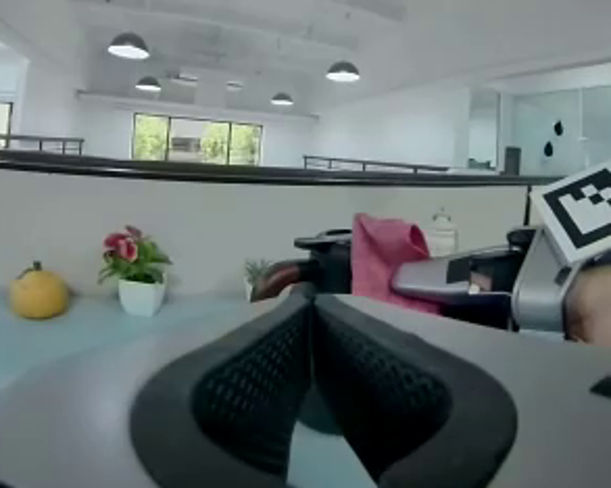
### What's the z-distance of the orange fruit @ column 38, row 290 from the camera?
0.446 m.

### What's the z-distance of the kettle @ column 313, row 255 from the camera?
0.333 m.

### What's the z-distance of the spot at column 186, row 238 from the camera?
0.602 m.

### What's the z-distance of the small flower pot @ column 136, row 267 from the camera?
0.512 m.

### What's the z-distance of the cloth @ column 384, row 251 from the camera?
0.269 m.

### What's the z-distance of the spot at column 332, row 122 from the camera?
5.956 m.

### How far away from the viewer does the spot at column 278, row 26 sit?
4.396 m.

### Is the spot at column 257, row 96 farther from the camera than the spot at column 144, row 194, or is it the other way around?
The spot at column 257, row 96.

